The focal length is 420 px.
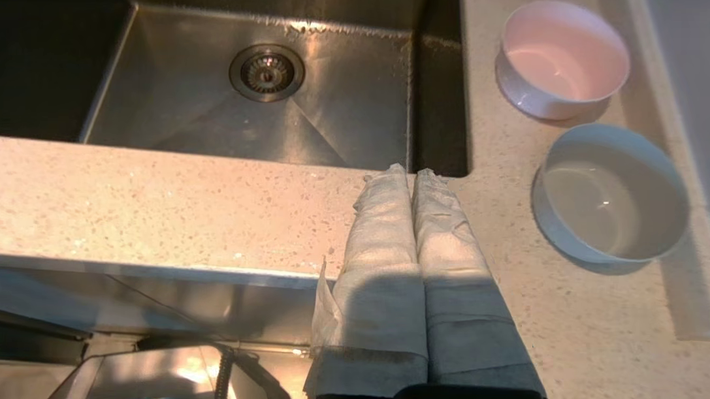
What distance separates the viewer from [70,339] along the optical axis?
939 millimetres

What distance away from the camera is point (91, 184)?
1.119ft

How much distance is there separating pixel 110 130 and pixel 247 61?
23.7cm

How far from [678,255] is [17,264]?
1.768ft

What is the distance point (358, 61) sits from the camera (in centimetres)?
72.2

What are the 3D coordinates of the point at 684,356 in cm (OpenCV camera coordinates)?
(26.4, 12.6, 32.0)

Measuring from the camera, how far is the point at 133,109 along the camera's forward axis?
65.8cm

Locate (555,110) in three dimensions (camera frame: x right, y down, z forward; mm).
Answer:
(187, -83, 386)

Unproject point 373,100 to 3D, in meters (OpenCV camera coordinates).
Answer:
(0.031, -0.162, 0.692)

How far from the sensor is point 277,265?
0.33m

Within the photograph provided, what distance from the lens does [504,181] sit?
1.249 feet

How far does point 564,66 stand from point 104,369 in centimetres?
91.0

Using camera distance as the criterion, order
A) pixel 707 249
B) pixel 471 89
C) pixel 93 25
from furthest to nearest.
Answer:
pixel 93 25 → pixel 471 89 → pixel 707 249

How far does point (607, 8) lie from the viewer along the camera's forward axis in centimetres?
46.8

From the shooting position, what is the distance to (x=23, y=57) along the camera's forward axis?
51.8cm

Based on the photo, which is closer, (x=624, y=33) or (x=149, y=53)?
(x=624, y=33)

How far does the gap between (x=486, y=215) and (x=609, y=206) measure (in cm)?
11.6

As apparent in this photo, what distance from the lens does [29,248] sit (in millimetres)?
319

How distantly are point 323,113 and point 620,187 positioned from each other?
44.0cm

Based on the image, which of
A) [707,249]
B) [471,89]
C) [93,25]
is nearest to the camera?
[707,249]

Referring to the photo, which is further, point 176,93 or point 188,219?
point 176,93

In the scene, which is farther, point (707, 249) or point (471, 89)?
point (471, 89)

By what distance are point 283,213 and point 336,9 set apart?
0.50 metres
